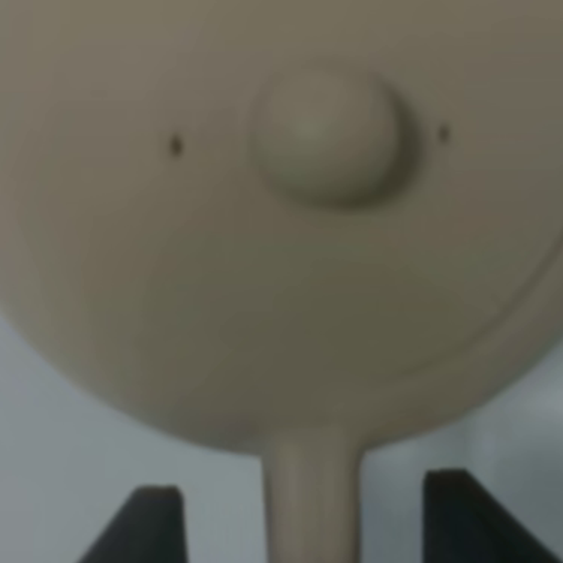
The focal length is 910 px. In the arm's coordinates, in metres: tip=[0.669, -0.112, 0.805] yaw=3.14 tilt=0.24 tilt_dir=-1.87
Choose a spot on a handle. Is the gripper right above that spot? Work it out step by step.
Handle: pixel (310, 467)
Going straight down, the gripper lands at: (294, 516)
Offset right in the image ≈ 0.001 m
Offset up in the image ≈ 0.008 m
Image right, in the arm's axes = (cos(yaw), sin(yaw)) = (cos(3.14), sin(3.14)) = (-1.000, 0.002)
Image up, in the arm's axes = (-sin(yaw), cos(yaw)) = (-0.002, -1.000)
Move = offset right × image right + offset up × image up = 0.001 × (-1.000, 0.002) + 0.008 × (-0.002, -1.000) = (-0.001, -0.008) m
Target = tip + move = (0.669, -0.112) + (-0.001, -0.008) = (0.668, -0.120) m
Length of the move = √((-0.001)² + (-0.008)²) = 0.008 m
Lined up (within 0.02 m)? 0.008 < 0.02, so yes
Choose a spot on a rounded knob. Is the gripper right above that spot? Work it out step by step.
Rounded knob: pixel (327, 141)
Going straight down, the gripper lands at: (294, 516)
Offset right in the image ≈ 0.001 m
Offset up in the image ≈ 0.049 m
Image right, in the arm's axes = (cos(yaw), sin(yaw)) = (cos(3.14), sin(3.14)) = (-1.000, 0.002)
Image up, in the arm's axes = (-sin(yaw), cos(yaw)) = (-0.002, -1.000)
Move = offset right × image right + offset up × image up = 0.001 × (-1.000, 0.002) + 0.049 × (-0.002, -1.000) = (-0.001, -0.049) m
Target = tip + move = (0.669, -0.112) + (-0.001, -0.049) = (0.668, -0.161) m
Length of the move = √((-0.001)² + (-0.049)²) = 0.049 m
Lined up (within 0.02 m)? 0.049 ≥ 0.02, so no
